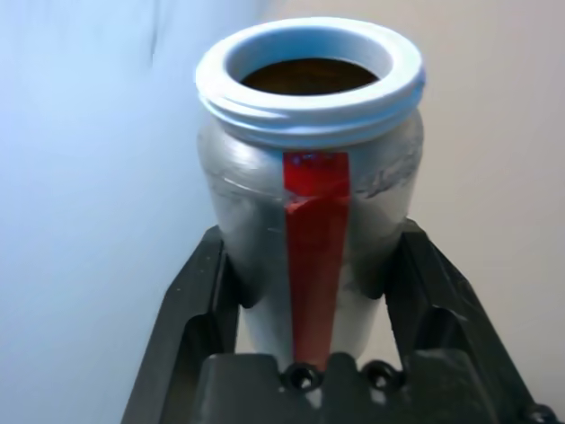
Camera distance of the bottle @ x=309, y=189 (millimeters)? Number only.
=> 67
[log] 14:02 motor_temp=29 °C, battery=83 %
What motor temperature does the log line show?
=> 29 °C
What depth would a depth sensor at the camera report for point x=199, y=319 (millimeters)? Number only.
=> 76
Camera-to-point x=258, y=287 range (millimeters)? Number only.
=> 91
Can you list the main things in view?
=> Silvery container, black gripper, plain blurred background
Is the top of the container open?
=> Yes, it's open.
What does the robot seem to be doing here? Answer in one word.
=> Grasping
